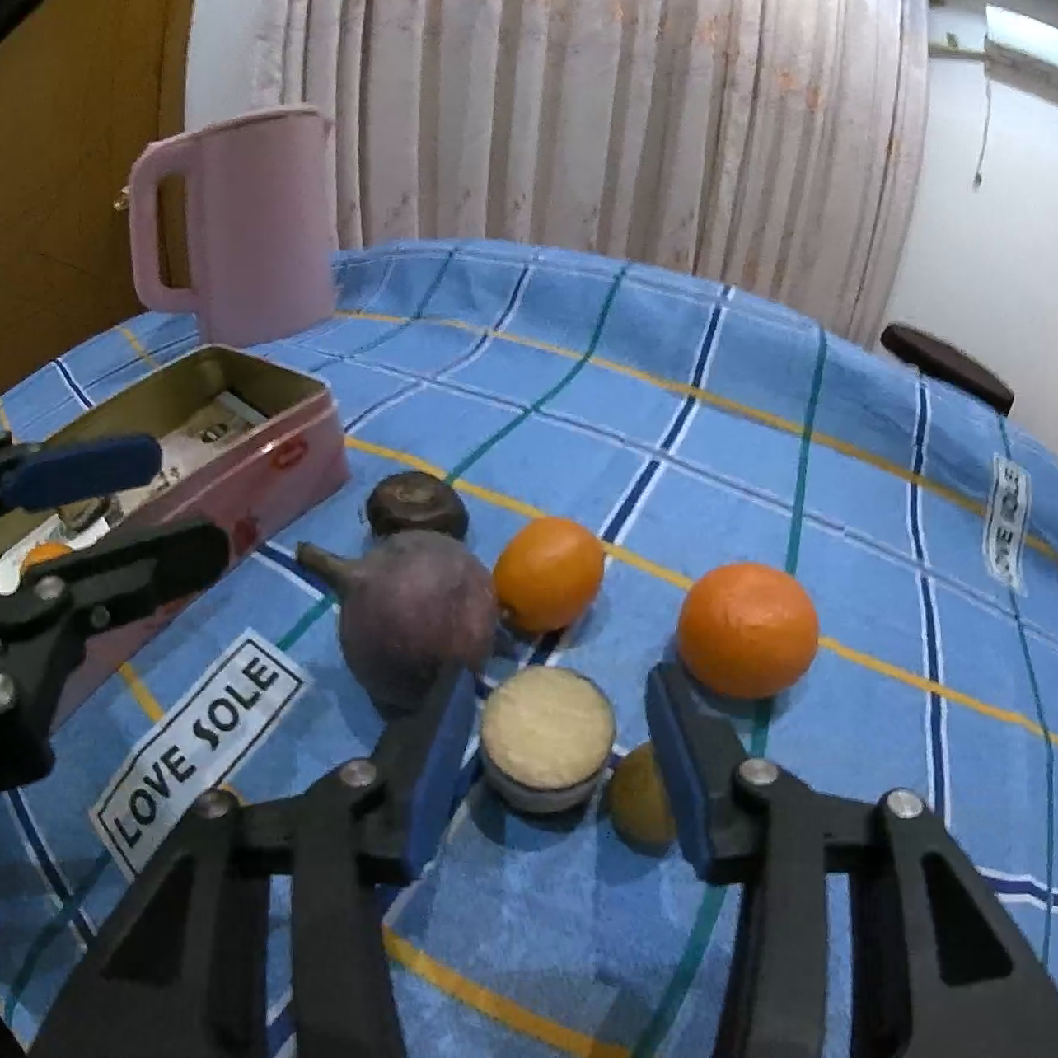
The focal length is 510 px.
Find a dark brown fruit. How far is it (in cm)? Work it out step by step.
Pixel: (414, 498)
Opposite edges: (367, 502), (465, 506)
Size in pixels = sqrt((465 - 367)^2 + (506 - 502)^2) = 98 px
True size ≈ 3.8 cm
Distance from the camera = focal length * true size / size in pixels = 510 * 3.8 / 98 = 19.8 cm
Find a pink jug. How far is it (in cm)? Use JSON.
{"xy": [253, 170], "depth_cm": 25.7}
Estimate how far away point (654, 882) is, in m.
0.111
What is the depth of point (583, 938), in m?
0.099
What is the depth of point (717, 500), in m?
0.232
